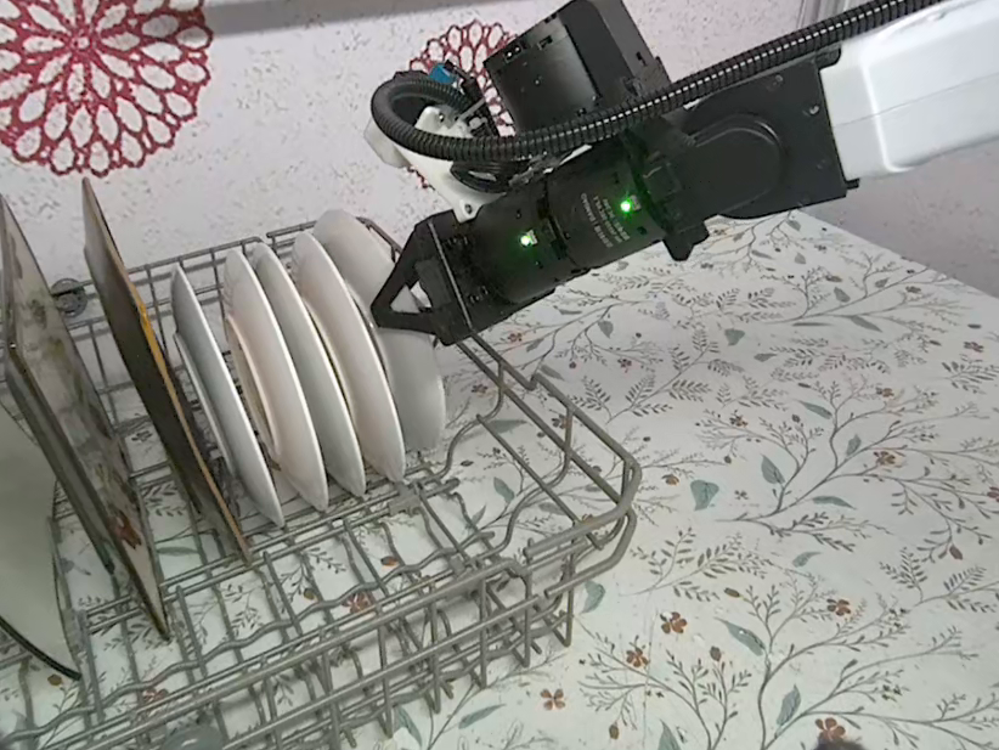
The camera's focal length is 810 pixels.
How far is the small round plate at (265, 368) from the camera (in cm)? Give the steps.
True span ≈ 16.3 cm
Opposite edges: (222, 258), (315, 506)
Apparent span = sqrt((315 - 222)^2 + (506 - 258)^2) = 265 px
Depth = focal length * true span / apparent span = 810 * 16.3 / 265 = 49.8 cm
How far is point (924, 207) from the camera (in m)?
0.930
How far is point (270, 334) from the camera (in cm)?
50.8
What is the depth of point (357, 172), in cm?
82.0
